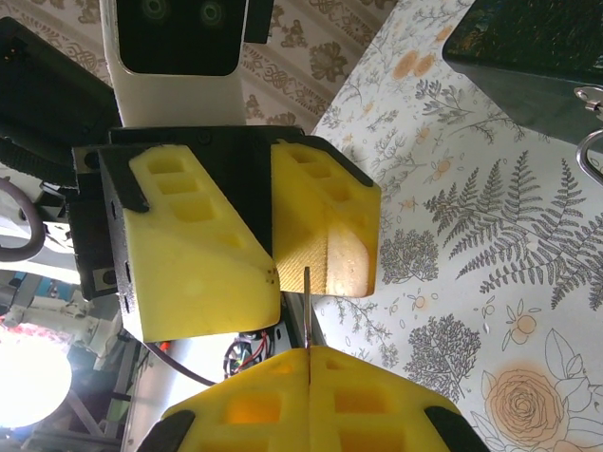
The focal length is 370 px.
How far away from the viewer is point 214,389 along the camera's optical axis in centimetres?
7.0

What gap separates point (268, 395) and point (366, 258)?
43mm

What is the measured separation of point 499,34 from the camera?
7.99 inches

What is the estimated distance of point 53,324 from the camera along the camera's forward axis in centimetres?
115.6

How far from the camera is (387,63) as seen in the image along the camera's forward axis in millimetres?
493

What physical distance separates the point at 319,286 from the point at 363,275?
2.3cm

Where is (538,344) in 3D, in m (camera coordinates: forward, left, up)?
(0.202, -0.131, -0.065)

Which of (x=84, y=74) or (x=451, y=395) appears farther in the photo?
(x=451, y=395)

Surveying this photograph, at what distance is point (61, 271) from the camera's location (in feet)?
1.20

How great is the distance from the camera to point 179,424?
60mm

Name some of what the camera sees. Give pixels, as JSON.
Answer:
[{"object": "key", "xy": [307, 306]}]

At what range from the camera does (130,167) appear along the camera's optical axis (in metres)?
0.10

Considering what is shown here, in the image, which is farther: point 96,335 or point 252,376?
point 96,335

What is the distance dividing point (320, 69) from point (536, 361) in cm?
57.9

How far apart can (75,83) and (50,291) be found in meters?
1.20

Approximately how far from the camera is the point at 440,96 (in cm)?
36.9

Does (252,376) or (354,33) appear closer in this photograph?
(252,376)

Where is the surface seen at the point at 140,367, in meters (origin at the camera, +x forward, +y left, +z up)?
(0.919, 0.402, -0.351)
